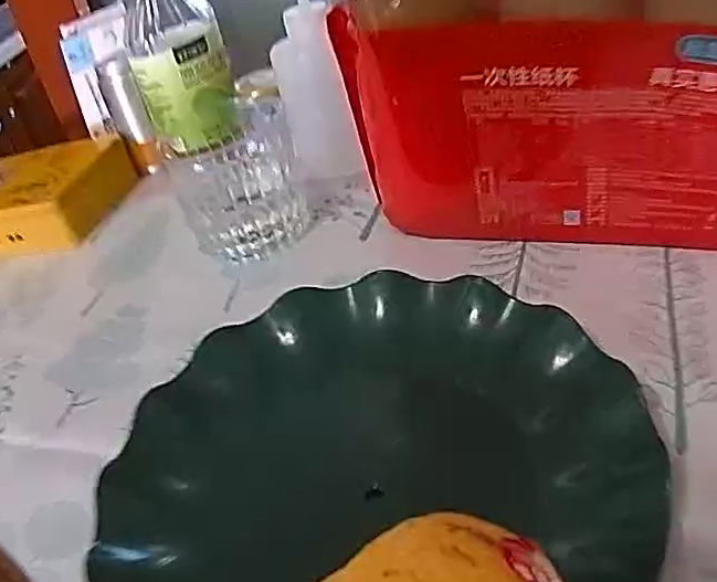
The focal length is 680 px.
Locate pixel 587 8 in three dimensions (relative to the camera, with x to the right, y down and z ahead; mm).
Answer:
(97, -136, 280)

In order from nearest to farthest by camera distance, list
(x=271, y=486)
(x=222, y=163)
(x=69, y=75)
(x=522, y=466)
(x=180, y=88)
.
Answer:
(x=522, y=466) → (x=271, y=486) → (x=222, y=163) → (x=180, y=88) → (x=69, y=75)

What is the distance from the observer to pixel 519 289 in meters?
0.361

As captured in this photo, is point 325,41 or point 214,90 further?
point 214,90

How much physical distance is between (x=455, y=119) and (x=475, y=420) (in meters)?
0.154

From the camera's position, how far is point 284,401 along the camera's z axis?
31.9 centimetres

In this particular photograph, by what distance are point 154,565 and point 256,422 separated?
0.278ft

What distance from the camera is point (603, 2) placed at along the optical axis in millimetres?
277

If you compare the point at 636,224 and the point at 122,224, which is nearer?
the point at 636,224

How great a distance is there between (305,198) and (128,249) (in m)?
0.146

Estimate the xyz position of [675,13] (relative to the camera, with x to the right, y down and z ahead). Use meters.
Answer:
(0.136, -0.138, 0.271)

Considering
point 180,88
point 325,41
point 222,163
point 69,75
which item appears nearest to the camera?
point 222,163

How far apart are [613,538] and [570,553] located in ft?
0.057

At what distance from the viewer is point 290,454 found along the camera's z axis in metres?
0.296

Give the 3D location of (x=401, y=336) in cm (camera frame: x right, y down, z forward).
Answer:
(2.1, 2.2, 32.7)

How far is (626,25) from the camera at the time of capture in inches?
10.87

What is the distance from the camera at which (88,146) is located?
557 millimetres

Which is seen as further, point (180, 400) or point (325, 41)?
point (325, 41)

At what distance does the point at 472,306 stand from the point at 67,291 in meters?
0.306

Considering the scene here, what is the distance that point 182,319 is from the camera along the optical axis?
1.325ft

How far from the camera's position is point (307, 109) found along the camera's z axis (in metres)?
0.462

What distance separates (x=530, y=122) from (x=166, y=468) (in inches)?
9.53

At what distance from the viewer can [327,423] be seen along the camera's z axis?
0.305 m
